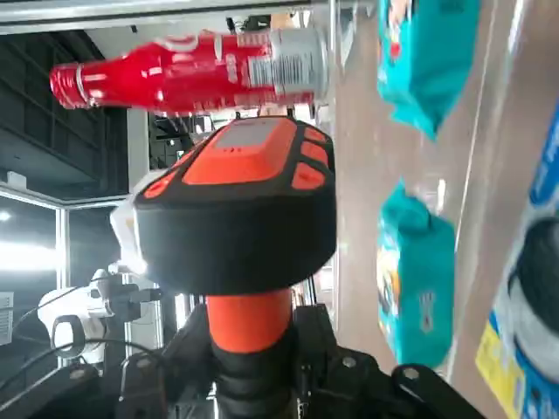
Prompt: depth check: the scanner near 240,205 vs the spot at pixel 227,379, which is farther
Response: The spot at pixel 227,379.

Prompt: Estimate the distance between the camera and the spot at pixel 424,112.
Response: Approximately 167 millimetres.

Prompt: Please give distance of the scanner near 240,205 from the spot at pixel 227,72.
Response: Approximately 173 millimetres.

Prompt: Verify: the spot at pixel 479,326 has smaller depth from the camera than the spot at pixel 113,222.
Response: Yes.

